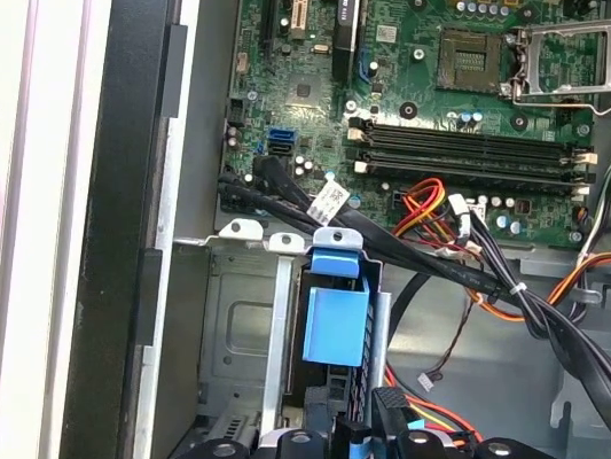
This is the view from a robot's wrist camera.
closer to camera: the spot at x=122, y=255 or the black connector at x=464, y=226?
Of the two, the spot at x=122, y=255 and the black connector at x=464, y=226, the one nearest the camera is the spot at x=122, y=255.
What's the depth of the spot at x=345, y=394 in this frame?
The estimated depth of the spot at x=345, y=394 from the camera is 164 millimeters.
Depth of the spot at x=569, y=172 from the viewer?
The camera sees the spot at x=569, y=172 at a depth of 286 millimeters.
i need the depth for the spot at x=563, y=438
The z-distance from the camera to the spot at x=563, y=438 is 306 millimeters.
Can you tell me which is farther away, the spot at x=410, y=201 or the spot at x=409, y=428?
From the camera's viewpoint, the farther of the spot at x=410, y=201 and the spot at x=409, y=428 is the spot at x=410, y=201.
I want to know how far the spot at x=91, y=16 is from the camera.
The photo places the spot at x=91, y=16 at a depth of 334 millimeters.
